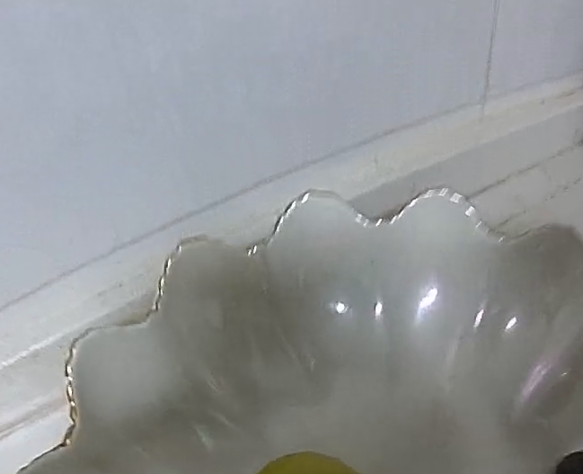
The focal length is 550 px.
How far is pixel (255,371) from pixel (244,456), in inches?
They're about 1.5 inches apart.
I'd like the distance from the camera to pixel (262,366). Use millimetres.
I'd estimate 242 millimetres.
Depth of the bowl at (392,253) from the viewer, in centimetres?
Roughly 25.8 centimetres from the viewpoint.
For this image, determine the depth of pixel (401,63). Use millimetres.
Roughly 286 millimetres.
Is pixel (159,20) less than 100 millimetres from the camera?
No.
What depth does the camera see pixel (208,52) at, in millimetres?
Its depth is about 222 millimetres.
